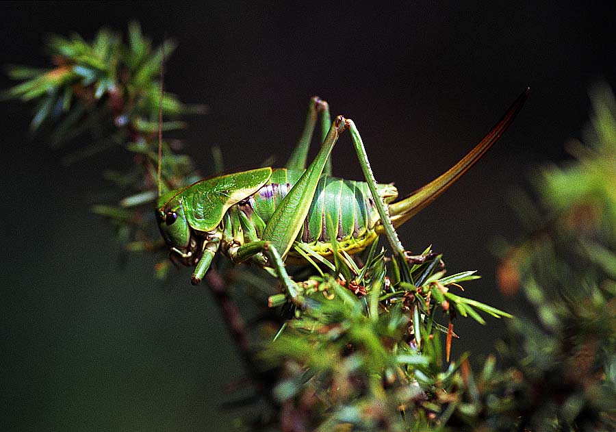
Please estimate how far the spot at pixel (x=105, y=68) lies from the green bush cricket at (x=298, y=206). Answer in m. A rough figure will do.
0.03
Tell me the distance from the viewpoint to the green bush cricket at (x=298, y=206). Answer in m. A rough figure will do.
0.10
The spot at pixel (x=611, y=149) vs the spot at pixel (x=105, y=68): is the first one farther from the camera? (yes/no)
No
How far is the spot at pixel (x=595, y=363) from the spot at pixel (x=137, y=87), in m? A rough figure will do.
0.07
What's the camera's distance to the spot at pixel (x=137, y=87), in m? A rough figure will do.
0.10
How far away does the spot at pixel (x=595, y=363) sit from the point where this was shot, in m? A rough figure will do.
0.06
